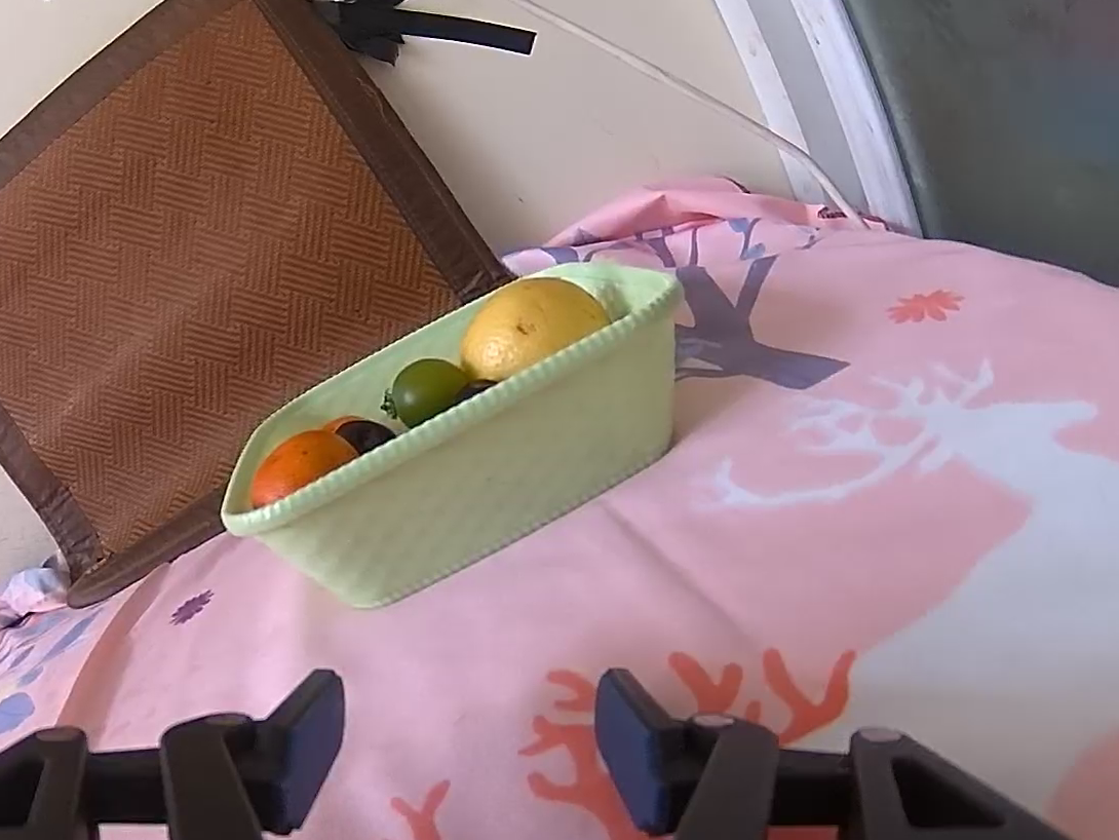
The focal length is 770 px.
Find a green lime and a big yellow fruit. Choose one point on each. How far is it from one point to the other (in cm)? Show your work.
Green lime: at (423, 390), depth ≈ 28.0 cm
Big yellow fruit: at (532, 316), depth ≈ 27.3 cm
Difference across the image ≈ 4.8 cm
Depth difference = 28.0 - 27.3 = 0.7 cm
Distance = sqrt(difference across the image^2 + depth difference^2) = sqrt(4.8^2 + 0.7^2) = 4.9 cm
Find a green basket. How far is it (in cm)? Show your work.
Location: (526, 451)
Opposite edges: (265, 542), (673, 325)
Size in the image = sqrt((673 - 265)^2 + (542 - 325)^2) = 462 px
Physical size ≈ 14.4 cm
Depth = focal length * physical size / size in the image = 770 * 14.4 / 462 = 24.0 cm
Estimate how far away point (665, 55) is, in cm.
47.6
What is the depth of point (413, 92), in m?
0.47
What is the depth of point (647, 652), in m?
0.18
